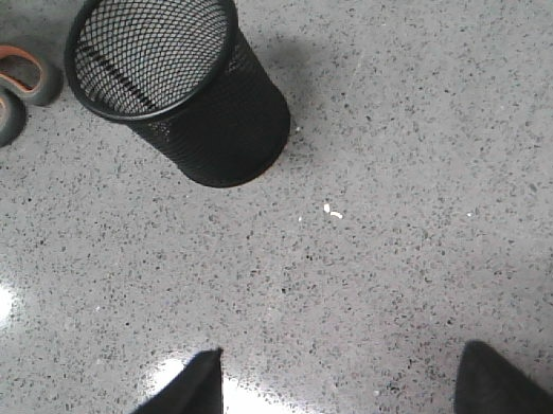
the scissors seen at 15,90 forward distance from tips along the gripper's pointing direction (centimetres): 30.1
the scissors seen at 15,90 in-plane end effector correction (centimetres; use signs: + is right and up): -23.5, 4.1
